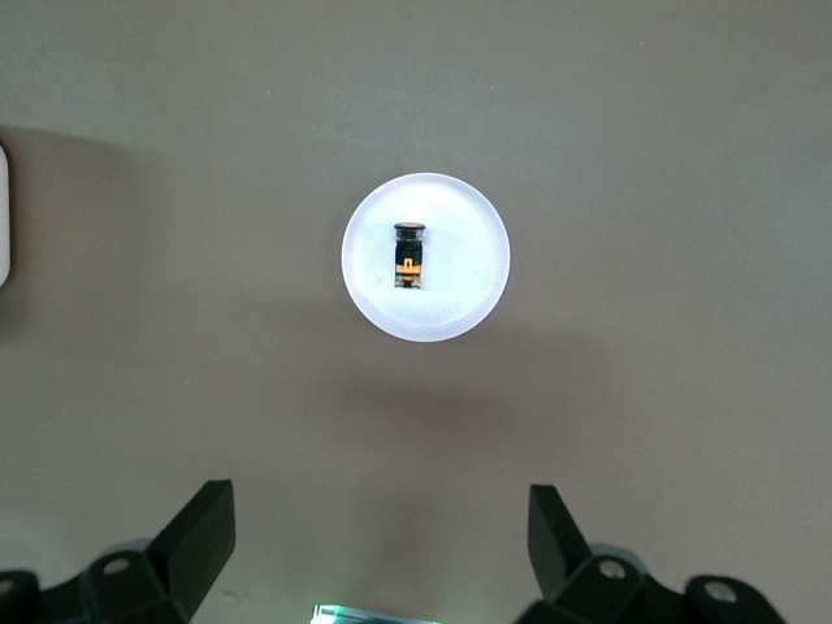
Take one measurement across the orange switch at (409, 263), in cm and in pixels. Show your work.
Actual size: about 6.9 cm
Edge pixels: (409, 222), (409, 287)
Size in pixels = 287 - 222 = 65 px
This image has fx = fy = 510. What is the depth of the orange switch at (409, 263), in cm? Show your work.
Distance from the camera = focal length * actual size / size in pixels = 510 * 6.9 / 65 = 54.1 cm
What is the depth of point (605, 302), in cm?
57.3
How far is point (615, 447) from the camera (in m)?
0.60
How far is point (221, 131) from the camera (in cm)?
55.1
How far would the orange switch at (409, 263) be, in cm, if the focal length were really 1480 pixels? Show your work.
Distance from the camera = focal length * actual size / size in pixels = 1480 * 6.9 / 65 = 157.1 cm
